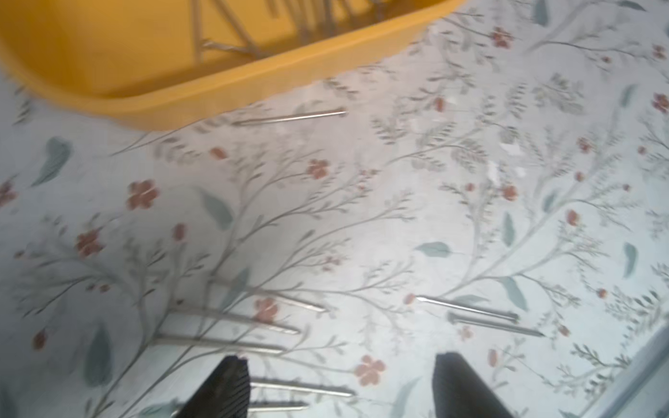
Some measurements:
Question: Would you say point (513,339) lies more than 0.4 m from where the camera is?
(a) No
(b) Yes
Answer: (a)

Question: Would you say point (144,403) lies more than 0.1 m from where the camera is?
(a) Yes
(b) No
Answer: (a)

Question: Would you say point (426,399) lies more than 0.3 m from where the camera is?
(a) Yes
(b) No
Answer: (b)

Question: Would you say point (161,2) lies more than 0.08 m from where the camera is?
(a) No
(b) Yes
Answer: (b)

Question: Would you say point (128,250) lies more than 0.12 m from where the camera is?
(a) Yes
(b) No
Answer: (a)

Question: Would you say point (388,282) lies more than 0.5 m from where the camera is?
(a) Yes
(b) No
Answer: (b)

